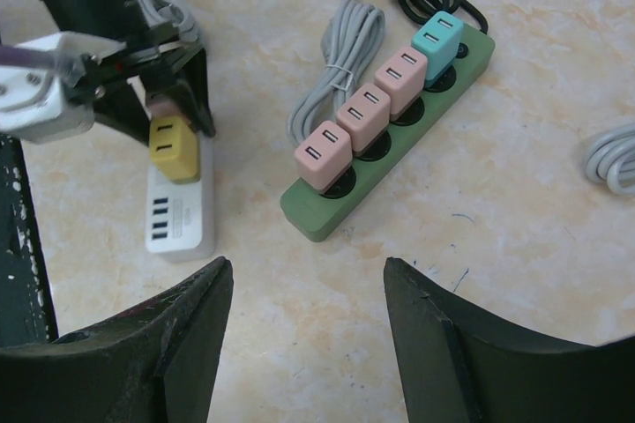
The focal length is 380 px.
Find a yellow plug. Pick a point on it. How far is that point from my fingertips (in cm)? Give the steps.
Where the fingertips would meet: at (310, 266), depth ≈ 14.9 cm
Yellow plug: at (175, 148), depth ≈ 28.8 cm
Ahead = object depth - fingertip depth = 28.8 - 14.9 = 13.9 cm
Right of the fingertips ≈ -10.6 cm
Down from the fingertips ≈ -7.0 cm
Total distance = sqrt(ahead^2 + right^2 + down^2) = sqrt(13.9^2 + (-10.6)^2 + (-7.0)^2) = 18.8 cm
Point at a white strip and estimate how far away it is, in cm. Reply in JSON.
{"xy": [180, 225], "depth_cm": 31.7}
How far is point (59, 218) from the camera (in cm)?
36.7
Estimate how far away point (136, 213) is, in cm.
36.0
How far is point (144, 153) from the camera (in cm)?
38.1
